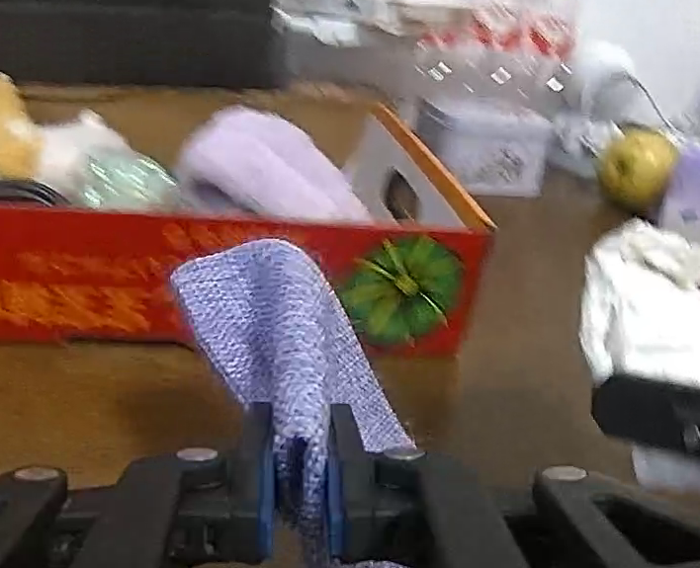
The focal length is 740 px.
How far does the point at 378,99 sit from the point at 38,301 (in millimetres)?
348

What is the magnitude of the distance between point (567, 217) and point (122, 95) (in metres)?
0.350

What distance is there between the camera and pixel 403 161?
448mm

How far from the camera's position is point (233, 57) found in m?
0.504

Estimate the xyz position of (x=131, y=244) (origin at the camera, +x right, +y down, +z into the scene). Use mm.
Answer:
(-90, -16, 296)

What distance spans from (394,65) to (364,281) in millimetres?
277

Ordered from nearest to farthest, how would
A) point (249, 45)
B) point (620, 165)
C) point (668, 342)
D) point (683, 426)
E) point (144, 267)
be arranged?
point (683, 426) < point (668, 342) < point (144, 267) < point (249, 45) < point (620, 165)

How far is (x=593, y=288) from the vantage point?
0.208 m

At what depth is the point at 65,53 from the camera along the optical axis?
470 millimetres

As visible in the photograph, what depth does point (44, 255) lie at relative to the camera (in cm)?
29.0

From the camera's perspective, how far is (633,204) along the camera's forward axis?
60.0 cm

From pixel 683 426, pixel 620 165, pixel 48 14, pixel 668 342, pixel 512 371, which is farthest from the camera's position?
pixel 620 165

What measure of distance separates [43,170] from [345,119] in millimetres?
216

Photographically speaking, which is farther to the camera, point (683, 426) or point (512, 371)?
point (512, 371)

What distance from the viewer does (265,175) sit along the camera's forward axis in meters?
0.329

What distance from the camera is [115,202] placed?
36.1 cm

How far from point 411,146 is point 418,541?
0.366 meters

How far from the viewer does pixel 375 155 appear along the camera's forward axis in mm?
497

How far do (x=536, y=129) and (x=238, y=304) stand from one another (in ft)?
1.530

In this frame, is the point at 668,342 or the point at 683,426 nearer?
the point at 683,426

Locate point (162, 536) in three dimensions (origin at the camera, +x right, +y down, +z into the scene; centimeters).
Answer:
(-2.0, 2.8, 7.7)

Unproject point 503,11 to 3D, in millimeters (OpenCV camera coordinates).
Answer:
(139, -240, 616)

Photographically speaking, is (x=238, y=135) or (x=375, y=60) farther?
(x=375, y=60)
